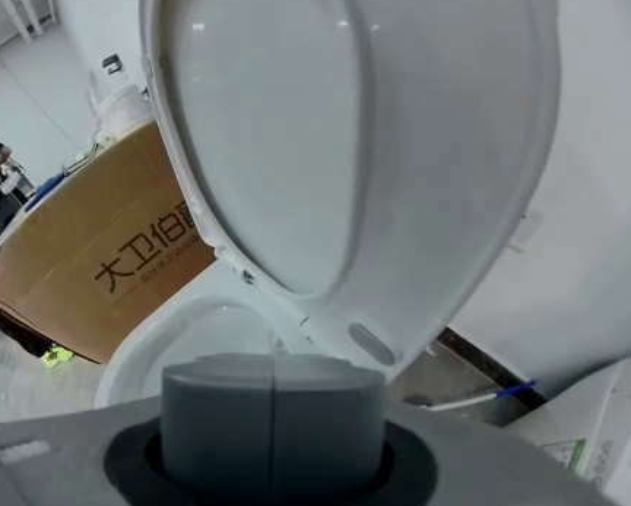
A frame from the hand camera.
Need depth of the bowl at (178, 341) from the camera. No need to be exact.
0.37m.
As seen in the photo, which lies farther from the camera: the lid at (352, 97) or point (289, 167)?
Point (289, 167).
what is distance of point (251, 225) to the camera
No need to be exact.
0.24m.
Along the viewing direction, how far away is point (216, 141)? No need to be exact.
0.19m.
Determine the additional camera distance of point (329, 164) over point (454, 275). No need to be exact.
0.03m.
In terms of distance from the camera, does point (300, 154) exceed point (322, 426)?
Yes.
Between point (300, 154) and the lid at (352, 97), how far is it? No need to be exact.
0.05m.
